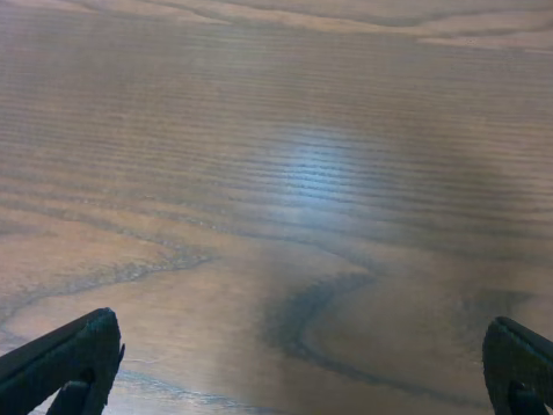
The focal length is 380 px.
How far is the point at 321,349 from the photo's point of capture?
0.173 m

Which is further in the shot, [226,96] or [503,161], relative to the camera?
[226,96]

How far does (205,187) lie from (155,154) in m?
0.039

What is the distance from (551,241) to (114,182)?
24.2 centimetres

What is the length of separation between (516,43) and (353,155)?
0.523 ft

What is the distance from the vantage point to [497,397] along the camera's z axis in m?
0.086

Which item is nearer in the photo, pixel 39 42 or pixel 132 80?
pixel 132 80

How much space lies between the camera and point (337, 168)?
21.7 cm

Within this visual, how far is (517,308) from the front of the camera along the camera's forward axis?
17.6 centimetres

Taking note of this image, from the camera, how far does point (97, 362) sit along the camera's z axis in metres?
0.090

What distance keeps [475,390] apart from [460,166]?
0.120 m

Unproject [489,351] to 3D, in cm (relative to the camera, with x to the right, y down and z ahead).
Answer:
(5.3, 3.6, 9.0)

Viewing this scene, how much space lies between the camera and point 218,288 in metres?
0.188

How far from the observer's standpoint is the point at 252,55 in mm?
262

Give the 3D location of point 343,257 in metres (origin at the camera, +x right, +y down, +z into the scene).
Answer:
(0.035, 0.026, 0.192)

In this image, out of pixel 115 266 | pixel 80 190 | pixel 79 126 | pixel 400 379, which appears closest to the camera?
pixel 400 379

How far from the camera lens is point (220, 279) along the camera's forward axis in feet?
0.623

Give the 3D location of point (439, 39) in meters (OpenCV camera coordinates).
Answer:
(0.118, -0.121, 0.263)

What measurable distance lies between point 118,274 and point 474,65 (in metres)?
0.260

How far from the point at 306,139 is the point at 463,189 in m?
0.095

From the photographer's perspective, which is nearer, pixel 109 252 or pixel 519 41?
pixel 109 252

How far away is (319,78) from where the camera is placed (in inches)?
9.81

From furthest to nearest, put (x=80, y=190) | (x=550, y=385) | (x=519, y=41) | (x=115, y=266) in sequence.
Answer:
1. (x=519, y=41)
2. (x=80, y=190)
3. (x=115, y=266)
4. (x=550, y=385)
